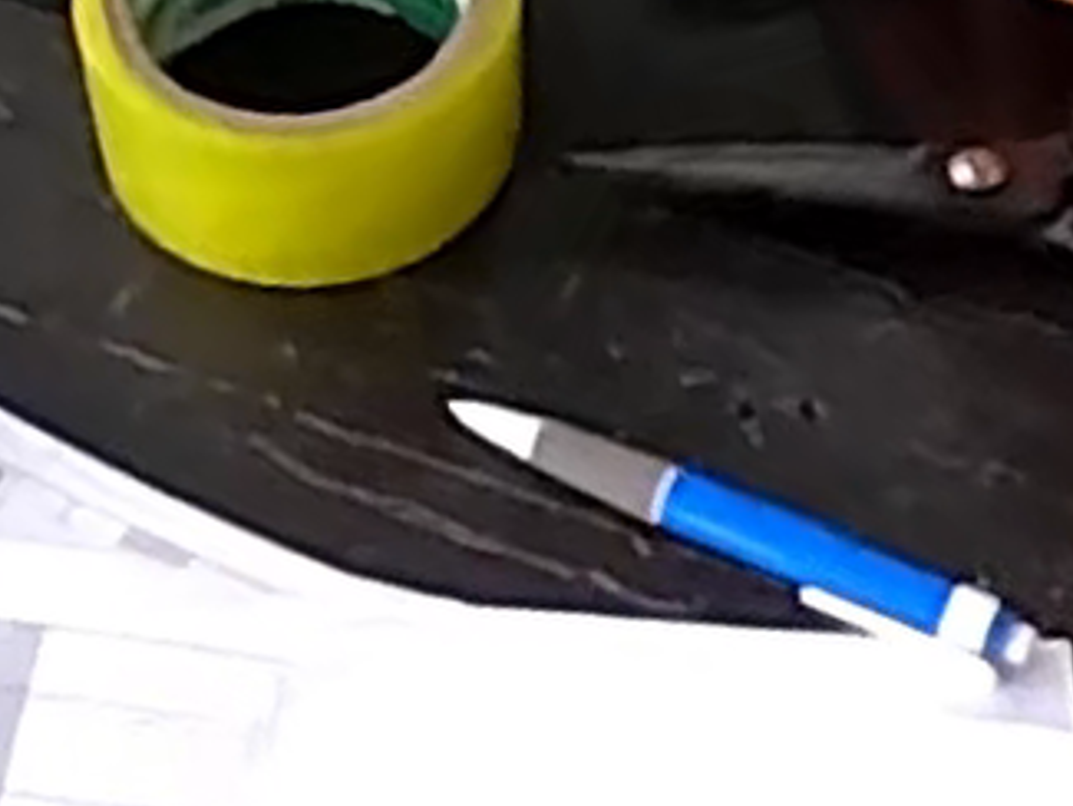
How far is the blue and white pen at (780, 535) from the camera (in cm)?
49.9
